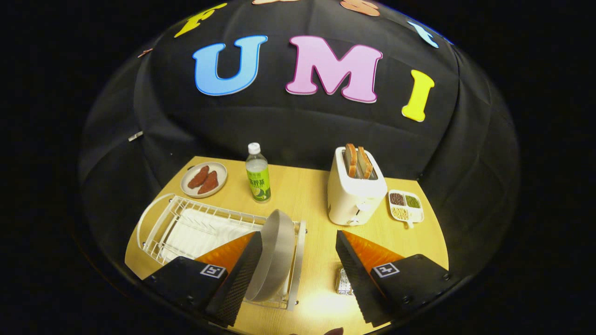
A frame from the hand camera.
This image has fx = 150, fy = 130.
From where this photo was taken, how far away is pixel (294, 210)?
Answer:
About 43.0 cm.
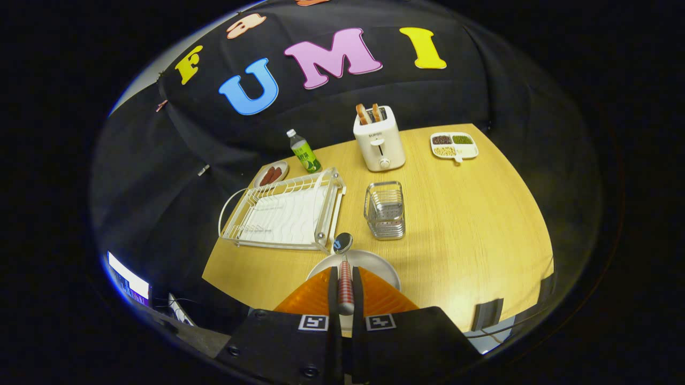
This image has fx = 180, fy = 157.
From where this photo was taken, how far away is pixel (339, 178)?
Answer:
About 47.5 cm.
